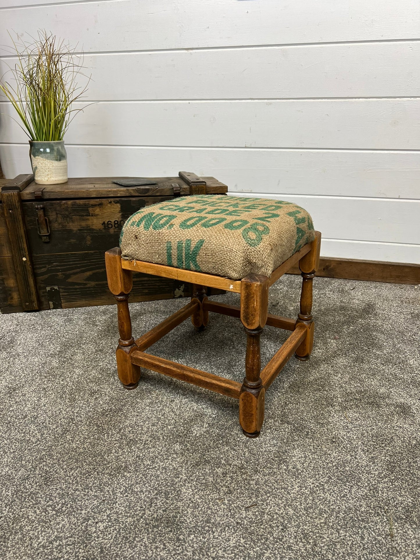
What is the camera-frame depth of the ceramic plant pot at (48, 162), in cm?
140.4
